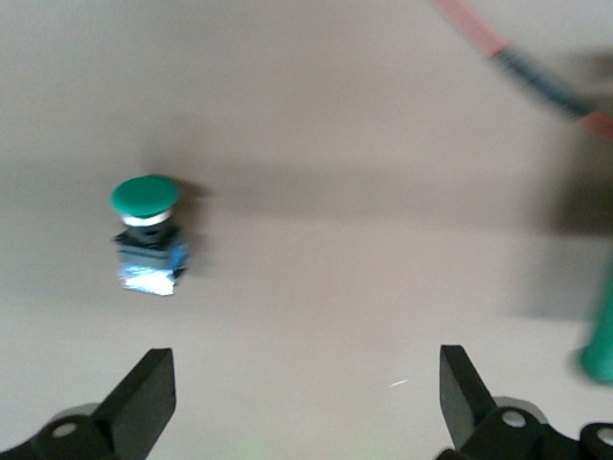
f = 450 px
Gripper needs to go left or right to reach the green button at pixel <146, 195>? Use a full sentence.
From the hand's current position, the green button at pixel <146, 195> is to the left.

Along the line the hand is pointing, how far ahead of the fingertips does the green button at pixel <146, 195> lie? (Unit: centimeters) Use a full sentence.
The forward offset of the green button at pixel <146, 195> from the gripper's fingertips along the tool axis is 11.8 centimeters.

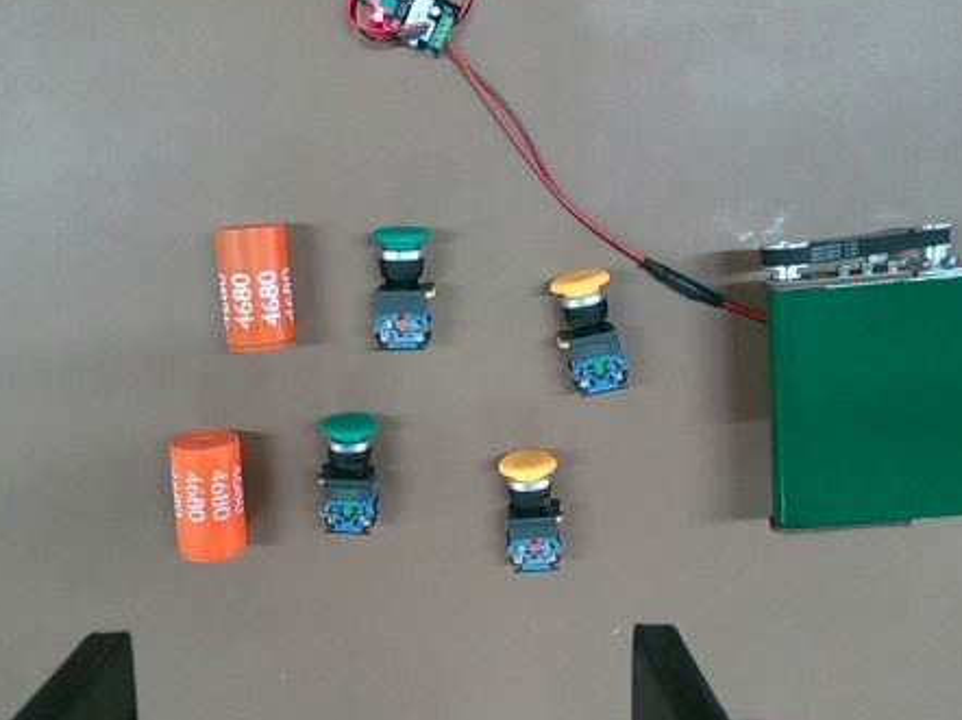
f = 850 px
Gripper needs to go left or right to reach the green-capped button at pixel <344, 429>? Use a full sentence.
From the hand's current position, the green-capped button at pixel <344, 429> is to the left.

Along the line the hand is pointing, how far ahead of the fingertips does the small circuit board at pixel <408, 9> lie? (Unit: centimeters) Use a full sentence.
The forward offset of the small circuit board at pixel <408, 9> from the gripper's fingertips along the tool axis is 38.4 centimeters.

